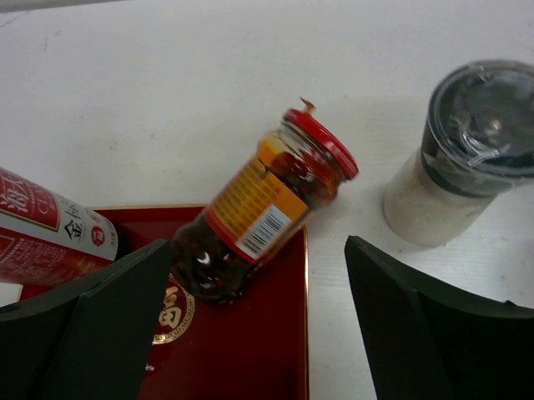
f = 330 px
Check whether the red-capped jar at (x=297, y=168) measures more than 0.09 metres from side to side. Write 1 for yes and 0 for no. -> 0
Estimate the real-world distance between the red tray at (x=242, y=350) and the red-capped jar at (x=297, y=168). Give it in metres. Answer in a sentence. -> The red tray at (x=242, y=350) and the red-capped jar at (x=297, y=168) are 0.146 metres apart.
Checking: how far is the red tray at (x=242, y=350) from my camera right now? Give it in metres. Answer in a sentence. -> The red tray at (x=242, y=350) is at a depth of 0.246 metres.
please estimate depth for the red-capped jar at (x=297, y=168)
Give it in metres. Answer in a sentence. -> Measured from the camera, the red-capped jar at (x=297, y=168) is 0.195 metres away.
